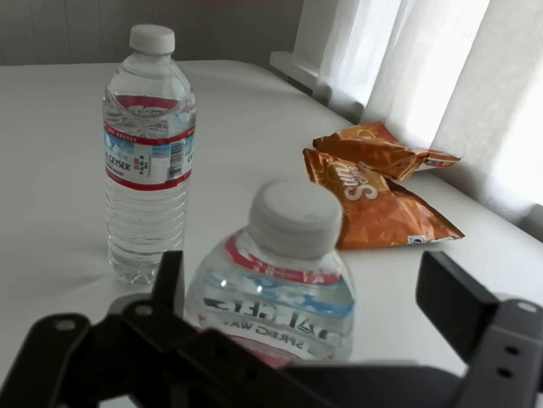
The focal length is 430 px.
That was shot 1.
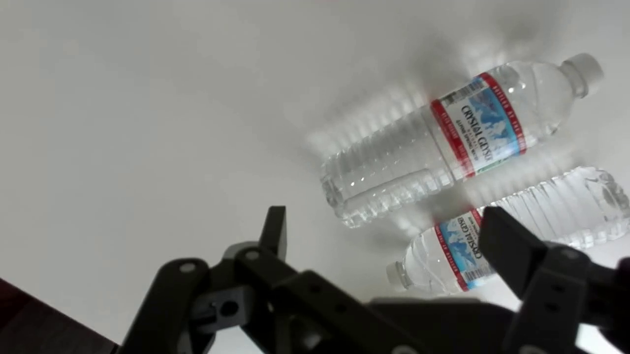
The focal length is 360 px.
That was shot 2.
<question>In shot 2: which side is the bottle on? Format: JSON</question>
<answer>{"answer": "right"}</answer>
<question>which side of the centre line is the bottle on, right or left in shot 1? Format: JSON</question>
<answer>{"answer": "left"}</answer>
